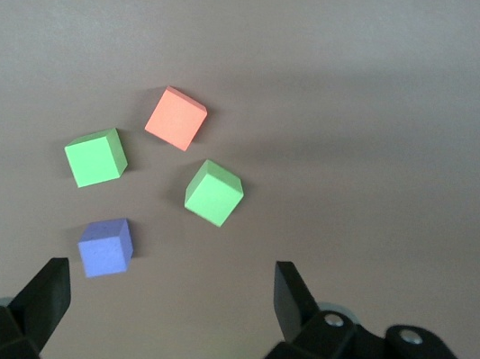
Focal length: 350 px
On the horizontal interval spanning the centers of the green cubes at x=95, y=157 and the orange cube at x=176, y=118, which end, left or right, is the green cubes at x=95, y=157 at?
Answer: left
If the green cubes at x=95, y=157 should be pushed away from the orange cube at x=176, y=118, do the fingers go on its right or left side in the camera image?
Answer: right
